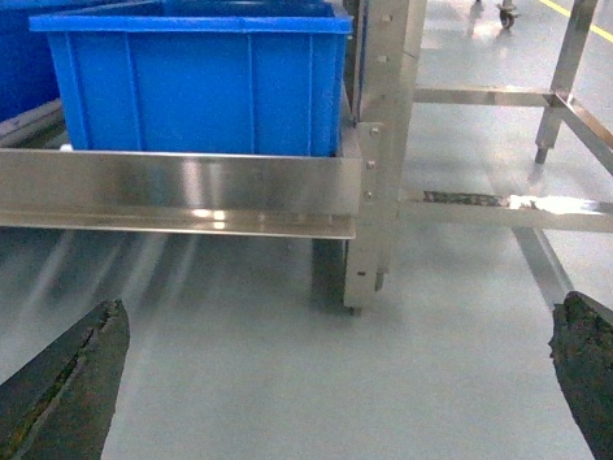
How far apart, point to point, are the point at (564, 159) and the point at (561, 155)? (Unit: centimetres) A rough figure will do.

2 centimetres

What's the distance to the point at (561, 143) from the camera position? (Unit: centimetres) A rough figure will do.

151 centimetres

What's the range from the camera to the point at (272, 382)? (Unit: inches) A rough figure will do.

32 inches

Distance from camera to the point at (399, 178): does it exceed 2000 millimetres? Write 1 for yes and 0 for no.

0

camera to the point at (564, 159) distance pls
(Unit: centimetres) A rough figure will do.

142 centimetres

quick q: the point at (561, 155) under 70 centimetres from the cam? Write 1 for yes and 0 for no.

0

